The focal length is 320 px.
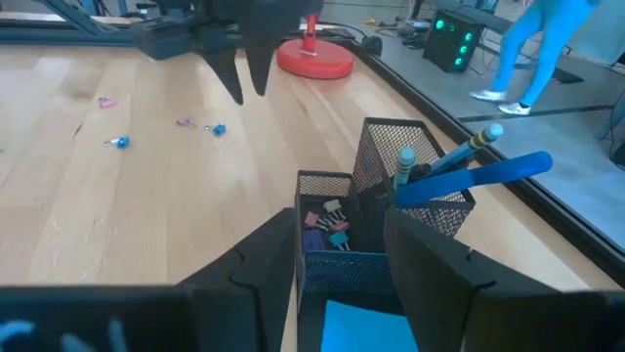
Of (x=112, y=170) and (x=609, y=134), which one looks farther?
(x=609, y=134)

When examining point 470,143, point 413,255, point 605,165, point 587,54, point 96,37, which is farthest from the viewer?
point 587,54

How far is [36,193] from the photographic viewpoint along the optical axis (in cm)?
28.9

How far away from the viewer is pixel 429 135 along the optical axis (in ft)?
0.872

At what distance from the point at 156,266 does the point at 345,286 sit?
0.148m

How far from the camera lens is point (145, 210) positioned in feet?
0.954

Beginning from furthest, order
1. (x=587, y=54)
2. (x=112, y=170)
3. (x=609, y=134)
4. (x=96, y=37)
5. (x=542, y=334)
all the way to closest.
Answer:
1. (x=587, y=54)
2. (x=609, y=134)
3. (x=96, y=37)
4. (x=112, y=170)
5. (x=542, y=334)

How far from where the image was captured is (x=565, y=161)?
2206 mm

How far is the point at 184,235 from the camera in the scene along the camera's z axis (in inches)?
10.83

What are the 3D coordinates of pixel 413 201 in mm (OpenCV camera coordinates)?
(65, 18, 205)

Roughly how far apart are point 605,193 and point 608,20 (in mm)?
2681

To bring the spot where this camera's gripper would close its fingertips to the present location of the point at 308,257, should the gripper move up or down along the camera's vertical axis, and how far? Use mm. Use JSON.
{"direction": "down", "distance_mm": 40}

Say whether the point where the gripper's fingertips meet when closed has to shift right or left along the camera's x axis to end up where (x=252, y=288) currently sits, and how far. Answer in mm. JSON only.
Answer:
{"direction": "left", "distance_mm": 22}

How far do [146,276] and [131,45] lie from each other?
1.693ft

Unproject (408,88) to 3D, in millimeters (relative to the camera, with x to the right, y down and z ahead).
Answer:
(169, -150, 559)

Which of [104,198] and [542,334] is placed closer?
[542,334]

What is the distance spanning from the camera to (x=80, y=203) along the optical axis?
28.7 cm

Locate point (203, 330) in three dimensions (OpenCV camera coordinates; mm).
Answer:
(-13, 19, 38)

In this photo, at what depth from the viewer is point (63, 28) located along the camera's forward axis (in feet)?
1.850

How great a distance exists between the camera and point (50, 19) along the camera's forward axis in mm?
578

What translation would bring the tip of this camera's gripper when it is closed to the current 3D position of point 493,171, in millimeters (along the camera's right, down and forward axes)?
(80, -20, 48)

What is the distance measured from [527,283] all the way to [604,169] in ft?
9.571

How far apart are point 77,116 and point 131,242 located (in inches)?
9.03

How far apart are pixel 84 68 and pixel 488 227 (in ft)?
1.995

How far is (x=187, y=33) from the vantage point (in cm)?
26.6

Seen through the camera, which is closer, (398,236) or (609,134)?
(398,236)

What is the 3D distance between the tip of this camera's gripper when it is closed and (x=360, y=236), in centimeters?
18.7
